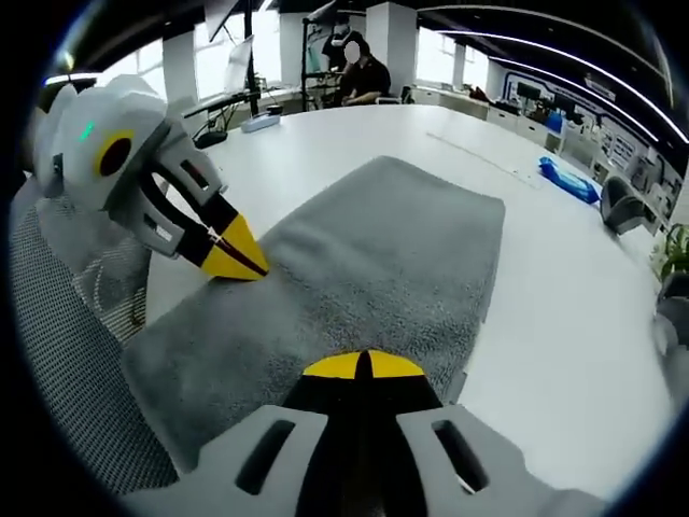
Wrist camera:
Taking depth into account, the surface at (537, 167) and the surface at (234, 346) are 26.1 inches apart.
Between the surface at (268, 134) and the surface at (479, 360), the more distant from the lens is the surface at (268, 134).
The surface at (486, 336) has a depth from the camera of 5.1 inches.
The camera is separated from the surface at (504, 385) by 4.1 inches.
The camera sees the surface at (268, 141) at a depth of 17.1 inches.
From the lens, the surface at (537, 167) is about 16.1 inches away.
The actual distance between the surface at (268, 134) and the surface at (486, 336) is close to 23.2 inches.
